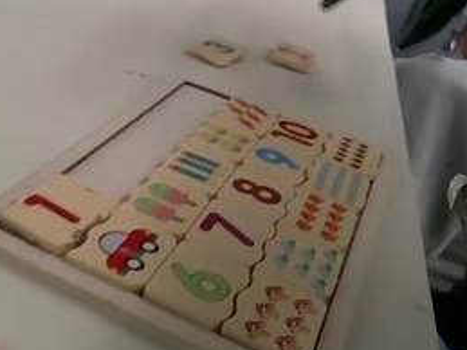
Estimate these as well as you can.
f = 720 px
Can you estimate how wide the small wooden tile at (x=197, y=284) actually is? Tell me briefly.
The small wooden tile at (x=197, y=284): about 2.7 centimetres.

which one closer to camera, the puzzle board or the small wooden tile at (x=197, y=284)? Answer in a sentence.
The nearer one is the small wooden tile.

